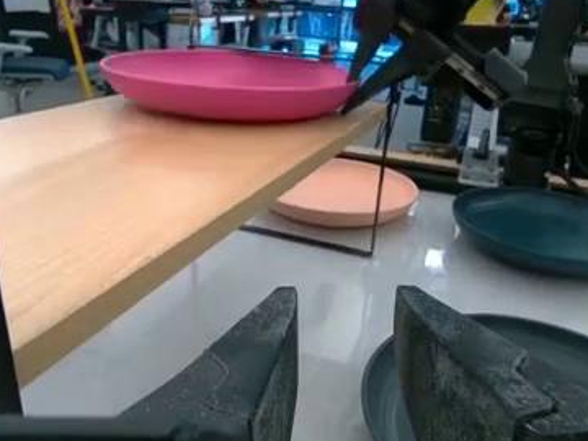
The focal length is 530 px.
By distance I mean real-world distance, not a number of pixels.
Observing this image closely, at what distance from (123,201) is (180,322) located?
0.192 m

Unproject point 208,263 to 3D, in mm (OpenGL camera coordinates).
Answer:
(-80, -41, -496)

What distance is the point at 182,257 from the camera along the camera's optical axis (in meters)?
0.206

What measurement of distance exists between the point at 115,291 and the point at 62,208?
2.83 inches

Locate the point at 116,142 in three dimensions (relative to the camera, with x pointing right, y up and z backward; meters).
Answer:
(-0.105, 0.046, -0.313)

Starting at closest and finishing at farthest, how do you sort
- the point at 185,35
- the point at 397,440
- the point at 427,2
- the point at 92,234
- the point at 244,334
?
the point at 244,334
the point at 92,234
the point at 397,440
the point at 427,2
the point at 185,35

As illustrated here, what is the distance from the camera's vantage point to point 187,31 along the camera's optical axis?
409.0cm

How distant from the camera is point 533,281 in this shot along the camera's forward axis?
0.489 m

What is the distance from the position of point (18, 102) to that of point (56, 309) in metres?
3.738

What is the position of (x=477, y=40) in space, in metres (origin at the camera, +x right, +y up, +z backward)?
(0.347, 0.341, -0.999)

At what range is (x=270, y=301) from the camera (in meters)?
0.099

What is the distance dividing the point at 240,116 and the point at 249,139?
0.025 metres

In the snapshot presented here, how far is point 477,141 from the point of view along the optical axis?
0.768 meters

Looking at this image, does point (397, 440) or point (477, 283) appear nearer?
point (397, 440)

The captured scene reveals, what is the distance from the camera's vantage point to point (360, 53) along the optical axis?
1.272ft

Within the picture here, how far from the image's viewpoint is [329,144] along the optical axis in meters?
0.335

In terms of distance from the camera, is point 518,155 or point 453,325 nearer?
point 453,325

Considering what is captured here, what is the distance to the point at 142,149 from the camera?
0.306m

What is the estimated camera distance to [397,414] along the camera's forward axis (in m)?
0.308

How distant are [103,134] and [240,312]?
0.572ft

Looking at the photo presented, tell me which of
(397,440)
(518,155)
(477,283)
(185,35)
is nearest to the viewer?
(397,440)

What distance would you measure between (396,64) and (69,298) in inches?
11.49

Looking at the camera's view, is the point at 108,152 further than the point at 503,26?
No
